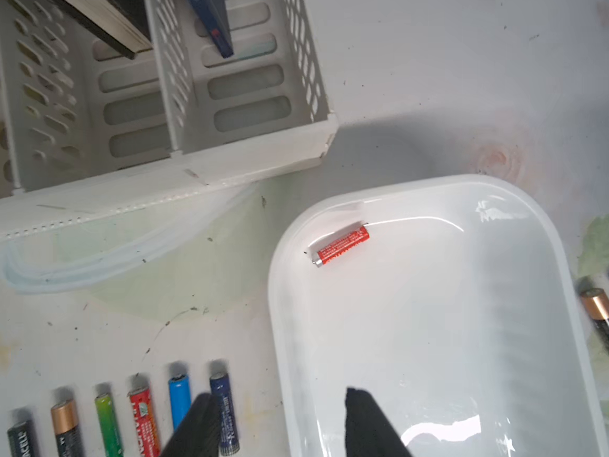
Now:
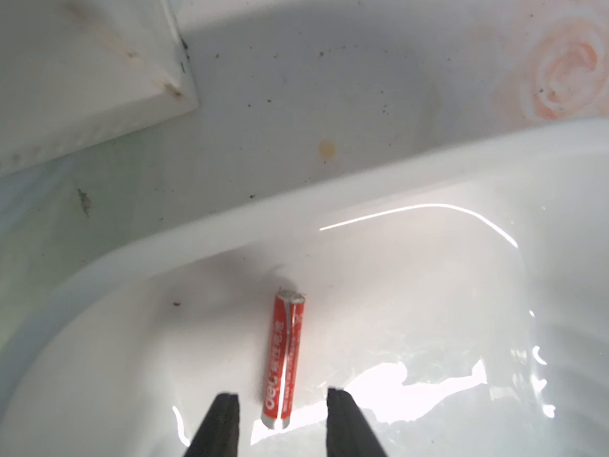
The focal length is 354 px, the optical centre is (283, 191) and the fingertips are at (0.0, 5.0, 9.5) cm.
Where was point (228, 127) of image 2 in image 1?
[333, 173]
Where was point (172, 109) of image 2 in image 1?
[313, 163]
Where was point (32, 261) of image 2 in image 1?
[235, 227]
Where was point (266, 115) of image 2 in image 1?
[351, 169]
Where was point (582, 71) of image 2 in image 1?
[499, 164]
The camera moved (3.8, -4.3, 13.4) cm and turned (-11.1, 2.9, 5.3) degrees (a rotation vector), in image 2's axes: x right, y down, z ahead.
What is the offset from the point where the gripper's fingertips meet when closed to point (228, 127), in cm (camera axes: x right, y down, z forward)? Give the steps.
Same point in image 1: (333, 173)
Lens distortion: small
Without the rotation = (333, 173) rotated by (11.1, -2.9, -5.3) degrees = (311, 99)
Shift in x = 311 - 228 = 83 px
Pixels from centre = 311 - 283 = 28 px
Depth = (focal length * move right - pixels from centre * move ahead) / shift = (354 * 3.8 - 28 * 13.4) / 83 = (1345.2 - 375.2) / 83 = 970 / 83 = 11.7 cm
Right of the camera = (x - centre x) * depth / focal length = (228 - 283) * 11.7 / 354 = -1.8 cm
Down from the camera = (y - centre y) * depth / focal length = (127 - 191) * 11.7 / 354 = -2.1 cm
Offset = (right, down, depth) - fingertips = (-1.8, -2.1, 11.7) - (0.0, 5.0, 9.5) = (-1.8, -7.1, 2.2) cm
Between the fingers? no
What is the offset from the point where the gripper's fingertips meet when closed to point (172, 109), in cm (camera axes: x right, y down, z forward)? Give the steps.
Same point in image 1: (313, 163)
Lens distortion: small
Without the rotation = (313, 163) rotated by (11.1, -2.9, -5.3) degrees = (290, 90)
Shift in x = 290 - 172 = 118 px
Pixels from centre = 290 - 283 = 7 px
Depth = (focal length * move right - pixels from centre * move ahead) / shift = (354 * 3.8 - 7 * 13.4) / 118 = (1345.2 - 93.8) / 118 = 1251.4 / 118 = 10.6 cm
Right of the camera ~ -3.3 cm
Down from the camera ~ -2.3 cm
Offset = (right, down, depth) - fingertips = (-3.3, -2.3, 10.6) - (0.0, 5.0, 9.5) = (-3.3, -7.3, 1.1) cm
Between the fingers? no
